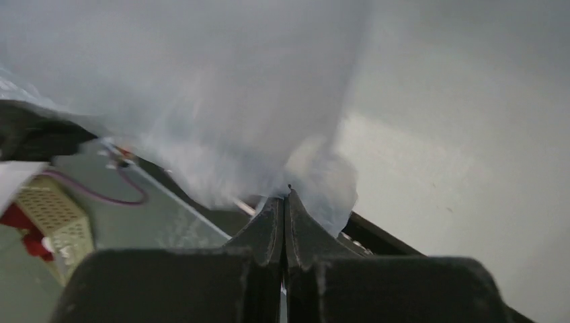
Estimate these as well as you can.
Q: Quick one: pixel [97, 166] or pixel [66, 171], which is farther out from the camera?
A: Pixel [66, 171]
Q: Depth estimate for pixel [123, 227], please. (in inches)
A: Roughly 24.2 inches
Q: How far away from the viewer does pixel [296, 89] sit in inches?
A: Roughly 10.4 inches
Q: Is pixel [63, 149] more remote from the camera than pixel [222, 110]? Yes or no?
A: Yes
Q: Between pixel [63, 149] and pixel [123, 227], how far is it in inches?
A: Roughly 11.5 inches
